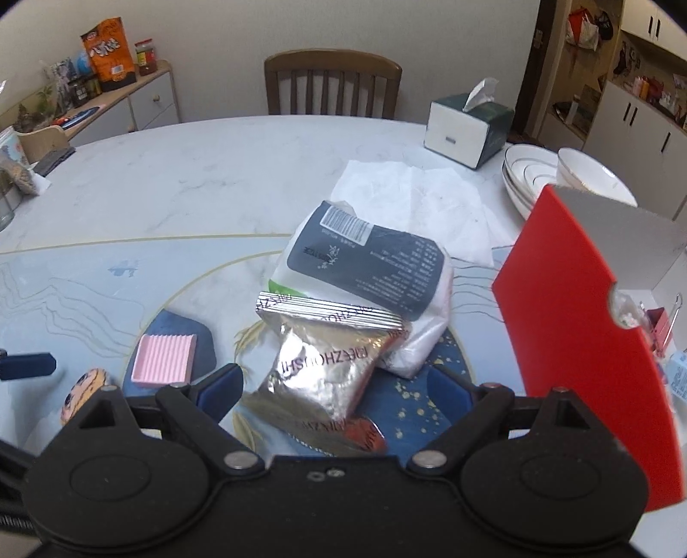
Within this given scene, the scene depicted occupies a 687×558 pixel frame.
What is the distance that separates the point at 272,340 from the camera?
217 mm

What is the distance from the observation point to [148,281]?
0.801 feet

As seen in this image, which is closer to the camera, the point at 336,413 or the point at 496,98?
the point at 336,413

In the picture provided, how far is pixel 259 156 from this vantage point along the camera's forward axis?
0.376 m

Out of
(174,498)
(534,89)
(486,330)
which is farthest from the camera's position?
(534,89)

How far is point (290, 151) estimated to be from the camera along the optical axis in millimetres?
385

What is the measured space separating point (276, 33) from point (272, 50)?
0.067m

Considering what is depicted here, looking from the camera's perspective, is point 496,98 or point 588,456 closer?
point 588,456

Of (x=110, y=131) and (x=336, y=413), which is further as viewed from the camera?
(x=110, y=131)

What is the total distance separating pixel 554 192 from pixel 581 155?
0.699ft

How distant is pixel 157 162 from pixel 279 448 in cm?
41.1

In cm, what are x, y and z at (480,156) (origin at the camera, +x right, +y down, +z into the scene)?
(18.8, -18.0, 36.2)

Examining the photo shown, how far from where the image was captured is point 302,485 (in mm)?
50

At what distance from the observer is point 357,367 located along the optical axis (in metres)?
0.161

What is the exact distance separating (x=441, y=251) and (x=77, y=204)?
45.1cm

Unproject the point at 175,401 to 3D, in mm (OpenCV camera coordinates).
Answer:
(-44, 30, 77)

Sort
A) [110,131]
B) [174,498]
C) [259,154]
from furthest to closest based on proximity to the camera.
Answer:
[110,131], [259,154], [174,498]

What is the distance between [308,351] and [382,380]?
2.57 inches

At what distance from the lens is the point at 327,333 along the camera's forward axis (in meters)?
0.168

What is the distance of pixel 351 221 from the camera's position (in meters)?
0.187

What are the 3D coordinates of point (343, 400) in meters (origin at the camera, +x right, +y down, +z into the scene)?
(0.003, 0.054, 0.155)

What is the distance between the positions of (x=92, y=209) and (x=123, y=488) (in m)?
0.413

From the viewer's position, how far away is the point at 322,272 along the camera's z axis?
7.82 inches
